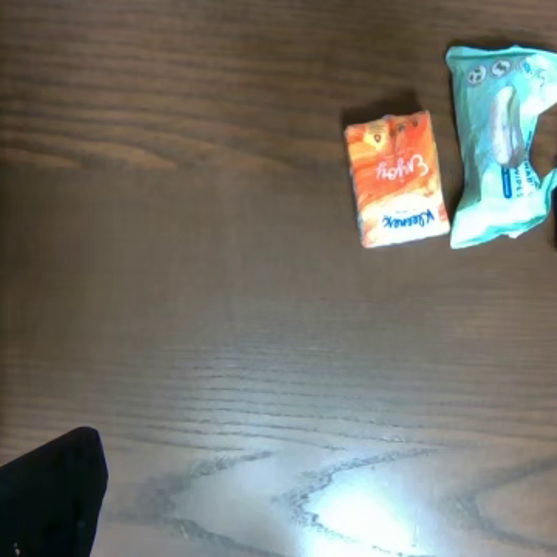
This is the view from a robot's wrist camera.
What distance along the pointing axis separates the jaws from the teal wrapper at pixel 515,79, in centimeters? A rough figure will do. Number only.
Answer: 23
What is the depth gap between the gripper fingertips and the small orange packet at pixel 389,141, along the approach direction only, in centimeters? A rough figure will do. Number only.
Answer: 23
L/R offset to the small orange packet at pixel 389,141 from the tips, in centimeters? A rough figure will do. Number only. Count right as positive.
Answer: 3
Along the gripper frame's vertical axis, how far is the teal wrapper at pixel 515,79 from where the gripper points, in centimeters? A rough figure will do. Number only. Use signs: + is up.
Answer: 5
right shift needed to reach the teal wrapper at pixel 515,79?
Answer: Yes.
